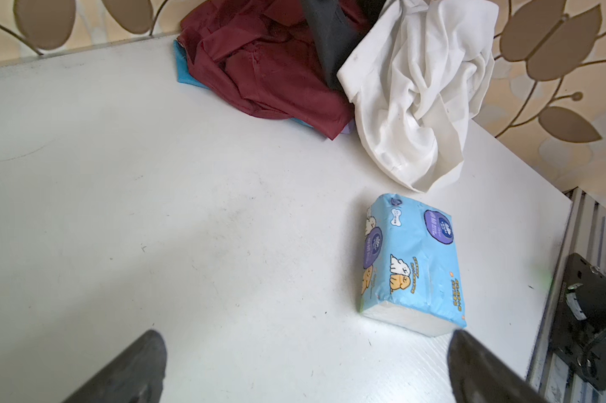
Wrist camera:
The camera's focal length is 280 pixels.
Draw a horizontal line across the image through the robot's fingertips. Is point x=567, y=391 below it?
Yes.
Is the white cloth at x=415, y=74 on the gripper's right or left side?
Right.
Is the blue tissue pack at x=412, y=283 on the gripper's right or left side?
Right.
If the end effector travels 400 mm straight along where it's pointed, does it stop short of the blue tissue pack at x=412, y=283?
no
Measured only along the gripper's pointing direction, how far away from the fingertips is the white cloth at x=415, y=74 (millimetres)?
Estimated 384 mm.
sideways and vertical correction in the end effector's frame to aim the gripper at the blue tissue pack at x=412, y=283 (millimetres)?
It's 110 mm right and 131 mm down.
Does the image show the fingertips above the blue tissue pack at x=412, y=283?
No.
